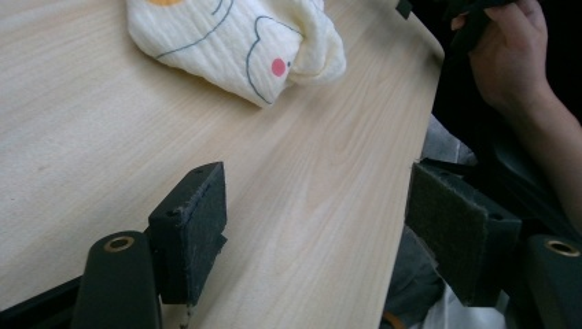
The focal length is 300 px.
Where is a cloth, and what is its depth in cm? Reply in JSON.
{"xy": [260, 45], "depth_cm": 15.1}
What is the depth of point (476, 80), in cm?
35.4
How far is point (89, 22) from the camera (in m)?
0.145
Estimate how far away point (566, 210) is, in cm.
37.1
